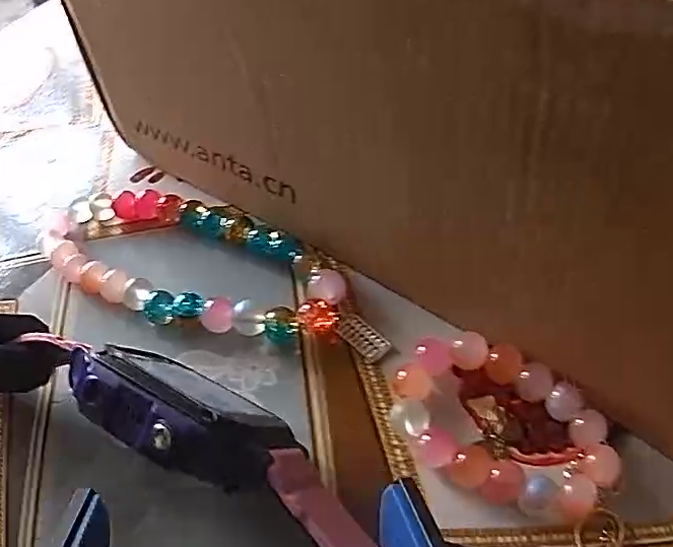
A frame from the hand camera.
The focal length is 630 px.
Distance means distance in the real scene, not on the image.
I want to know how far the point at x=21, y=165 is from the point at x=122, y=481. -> My estimate is 15.7 centimetres.
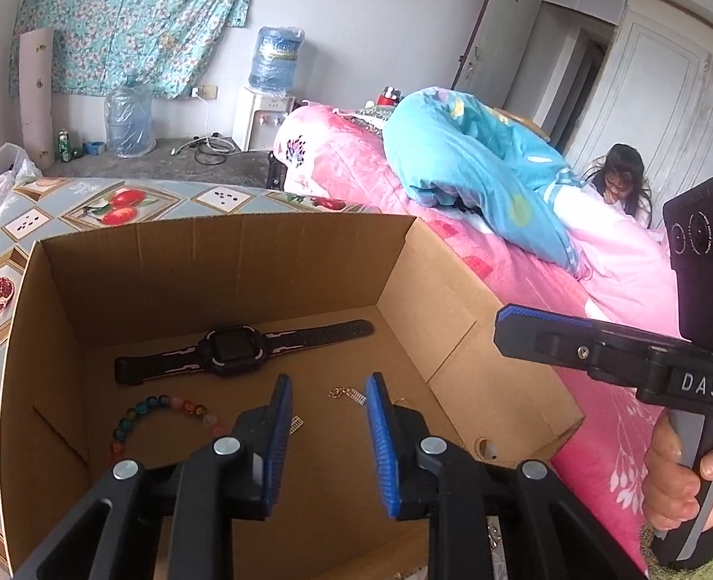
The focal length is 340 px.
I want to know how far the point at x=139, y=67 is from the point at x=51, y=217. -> My estimate is 166.0 centimetres.
